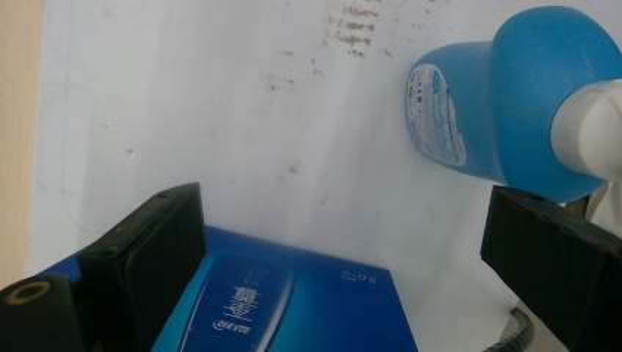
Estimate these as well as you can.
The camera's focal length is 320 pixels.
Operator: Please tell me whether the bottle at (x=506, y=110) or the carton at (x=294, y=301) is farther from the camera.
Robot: the carton
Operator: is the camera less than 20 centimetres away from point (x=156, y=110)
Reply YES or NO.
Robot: NO
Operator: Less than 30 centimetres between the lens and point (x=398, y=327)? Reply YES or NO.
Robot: YES
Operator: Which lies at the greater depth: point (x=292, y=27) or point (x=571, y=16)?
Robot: point (x=292, y=27)
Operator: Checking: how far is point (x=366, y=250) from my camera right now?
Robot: 31.0 centimetres
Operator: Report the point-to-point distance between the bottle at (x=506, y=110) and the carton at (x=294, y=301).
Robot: 18.1 centimetres
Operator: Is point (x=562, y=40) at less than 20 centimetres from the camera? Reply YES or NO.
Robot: YES
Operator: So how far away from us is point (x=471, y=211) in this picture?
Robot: 30.1 centimetres
